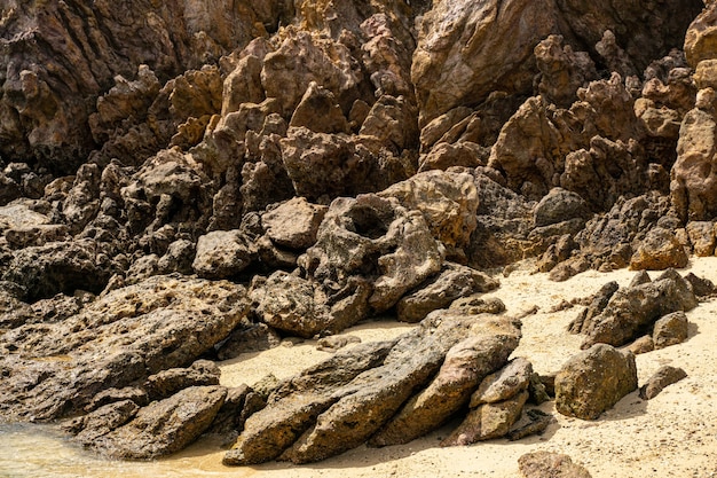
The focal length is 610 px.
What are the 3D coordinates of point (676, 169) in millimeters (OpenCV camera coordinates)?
(12959, -2849, 24969)

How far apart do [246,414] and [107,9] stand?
42.6 meters

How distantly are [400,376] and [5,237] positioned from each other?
2555 cm

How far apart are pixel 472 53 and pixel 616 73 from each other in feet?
27.9

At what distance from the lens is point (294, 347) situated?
2175cm

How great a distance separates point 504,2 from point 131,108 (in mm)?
27442

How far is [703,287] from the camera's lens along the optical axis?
19.0m

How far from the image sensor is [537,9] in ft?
116

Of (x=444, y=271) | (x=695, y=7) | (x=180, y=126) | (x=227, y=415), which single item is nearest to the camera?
(x=227, y=415)

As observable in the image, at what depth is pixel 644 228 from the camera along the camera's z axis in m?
24.9

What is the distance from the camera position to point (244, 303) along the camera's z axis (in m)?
22.7

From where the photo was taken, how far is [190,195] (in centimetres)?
3384

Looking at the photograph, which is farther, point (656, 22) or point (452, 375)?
point (656, 22)

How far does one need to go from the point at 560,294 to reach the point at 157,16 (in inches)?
1612

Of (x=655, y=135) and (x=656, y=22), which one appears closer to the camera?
(x=655, y=135)

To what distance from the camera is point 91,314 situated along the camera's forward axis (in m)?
22.6

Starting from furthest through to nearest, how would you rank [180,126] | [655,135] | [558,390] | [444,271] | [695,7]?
[180,126] → [695,7] → [655,135] → [444,271] → [558,390]

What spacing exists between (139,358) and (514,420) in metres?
12.0

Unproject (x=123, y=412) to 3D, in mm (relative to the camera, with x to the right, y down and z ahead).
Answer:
(-6149, 4519, 16000)

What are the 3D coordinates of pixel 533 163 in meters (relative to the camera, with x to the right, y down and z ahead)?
(8.82, -3.82, 30.92)

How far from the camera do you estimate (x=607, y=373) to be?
12.6 m

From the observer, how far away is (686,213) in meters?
24.7

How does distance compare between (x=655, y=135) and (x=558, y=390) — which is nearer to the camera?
(x=558, y=390)
